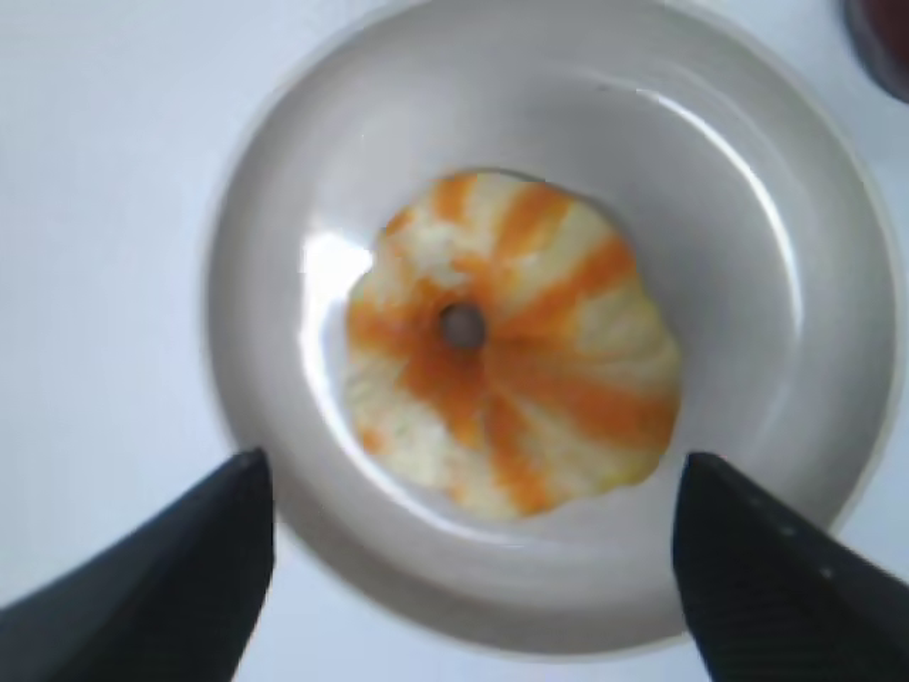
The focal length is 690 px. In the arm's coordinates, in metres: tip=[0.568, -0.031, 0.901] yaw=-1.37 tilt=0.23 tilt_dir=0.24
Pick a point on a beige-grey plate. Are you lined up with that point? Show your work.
Beige-grey plate: at (635, 105)
Going straight down, the gripper lands at: (469, 371)
Offset right in the image ≈ 0.051 m
Offset up in the image ≈ 0.087 m
Image right, in the arm's axes = (cos(yaw), sin(yaw)) = (cos(-1.37), sin(-1.37)) = (0.199, -0.980)
Image up, in the arm's axes = (-sin(yaw), cos(yaw)) = (0.980, 0.199)
Move = offset right × image right + offset up × image up = 0.051 × (0.199, -0.980) + 0.087 × (0.980, 0.199) = (0.095, -0.033) m
Target = tip + move = (0.568, -0.031) + (0.095, -0.033) = (0.663, -0.064) m
Distance to move = √(0.095² + (-0.033)²) = 0.101 m
Lined up (within 0.02 m)? 0.101 ≥ 0.02, so no
